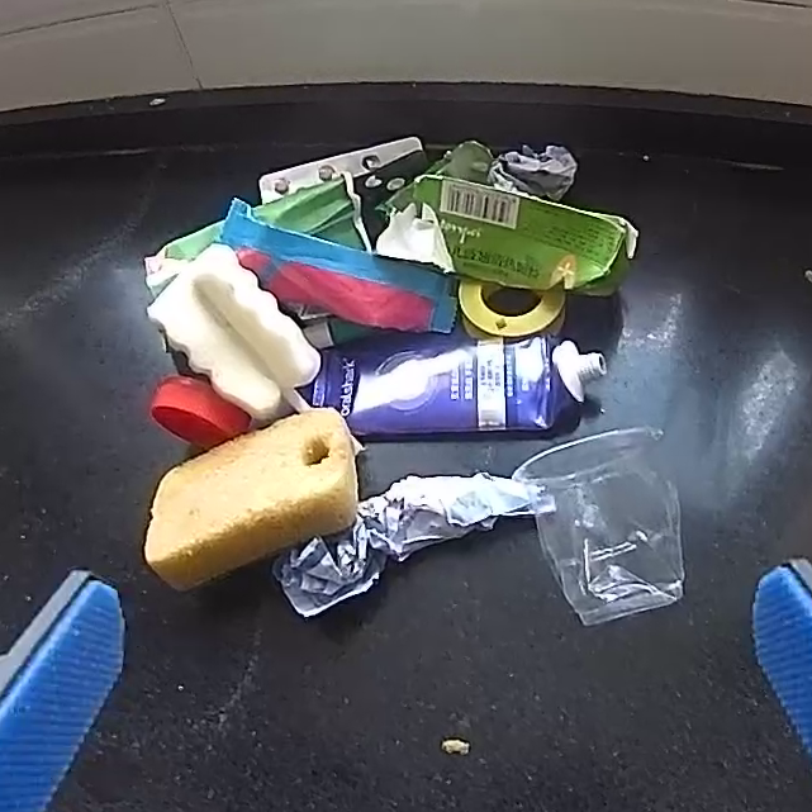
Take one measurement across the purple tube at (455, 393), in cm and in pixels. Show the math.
Actual size ≈ 5.3 cm
Edge pixels: (453, 335), (458, 434)
Apparent size = √((458 - 453)² + (434 - 335)²) = 99 px
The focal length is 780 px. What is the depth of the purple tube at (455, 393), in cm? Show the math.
Depth = focal length · actual size / apparent size = 780 · 5.3 / 99 = 41.8 cm
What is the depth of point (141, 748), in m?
0.323
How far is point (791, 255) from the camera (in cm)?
42.3
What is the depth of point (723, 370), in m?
0.391
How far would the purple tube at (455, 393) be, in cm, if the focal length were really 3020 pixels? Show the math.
Depth = focal length · actual size / apparent size = 3020 · 5.3 / 99 = 161.7 cm
